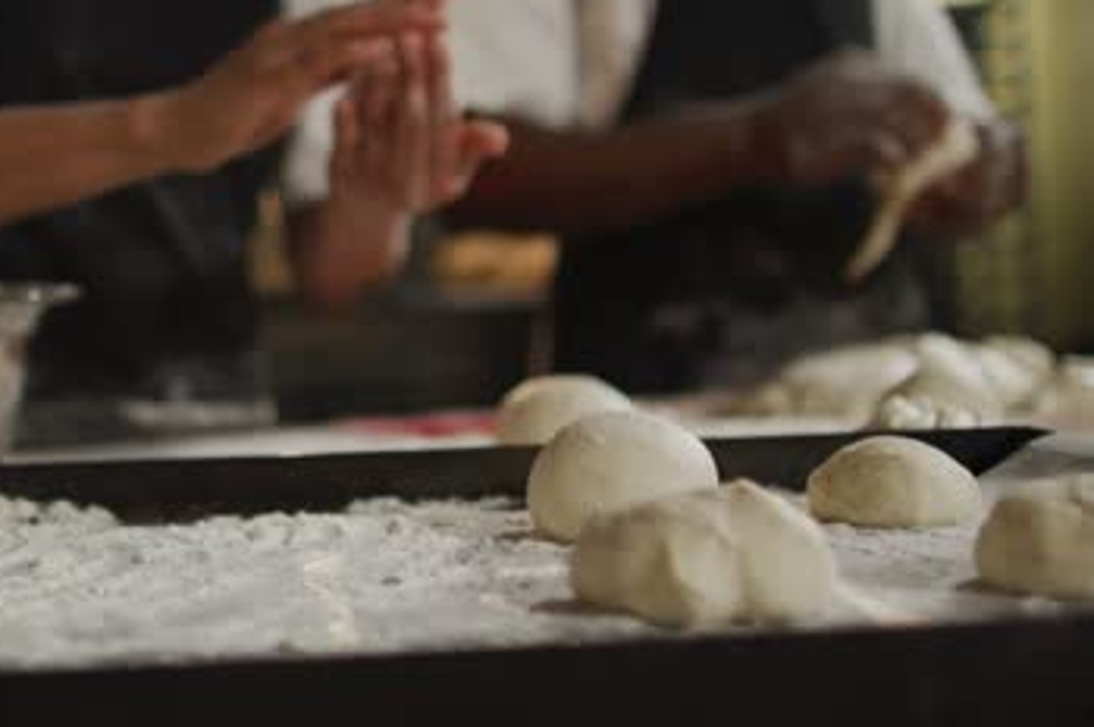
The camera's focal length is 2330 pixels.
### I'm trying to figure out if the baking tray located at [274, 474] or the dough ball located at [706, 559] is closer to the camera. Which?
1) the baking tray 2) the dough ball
2

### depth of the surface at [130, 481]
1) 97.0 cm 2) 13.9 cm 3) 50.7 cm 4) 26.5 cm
1

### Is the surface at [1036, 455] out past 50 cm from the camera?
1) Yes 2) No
1

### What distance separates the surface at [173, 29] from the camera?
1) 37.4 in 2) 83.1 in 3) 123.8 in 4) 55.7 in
4

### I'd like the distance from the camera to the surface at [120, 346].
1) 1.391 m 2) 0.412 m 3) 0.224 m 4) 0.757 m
1

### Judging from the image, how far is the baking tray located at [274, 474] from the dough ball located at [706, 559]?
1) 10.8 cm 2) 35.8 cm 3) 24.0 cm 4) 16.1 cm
3

